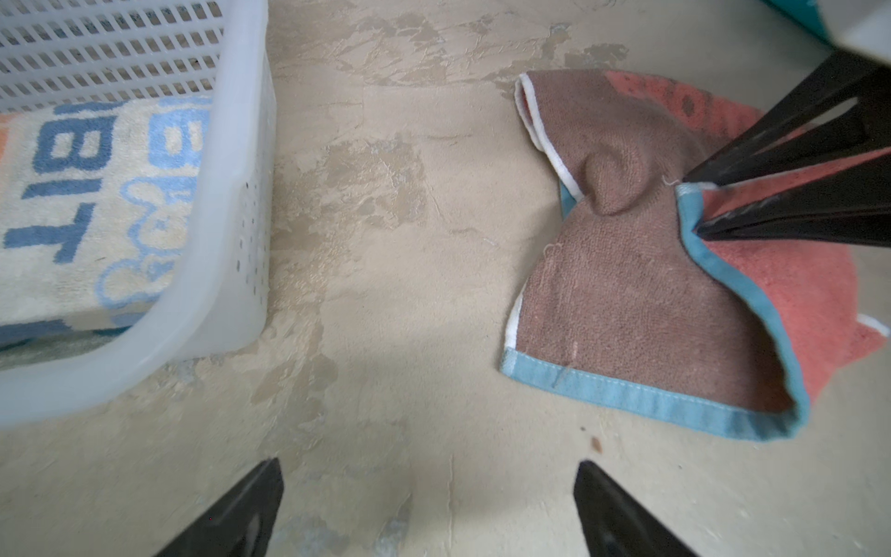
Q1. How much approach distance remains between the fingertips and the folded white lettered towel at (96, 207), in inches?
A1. 4.1 in

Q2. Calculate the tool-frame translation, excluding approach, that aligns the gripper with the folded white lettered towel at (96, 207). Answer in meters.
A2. left: 0.175 m; up: 0.040 m

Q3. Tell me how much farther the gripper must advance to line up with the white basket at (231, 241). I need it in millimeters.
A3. 30 mm

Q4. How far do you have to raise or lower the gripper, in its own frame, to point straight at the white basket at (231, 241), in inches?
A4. up: 2.0 in

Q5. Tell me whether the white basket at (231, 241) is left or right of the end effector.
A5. left

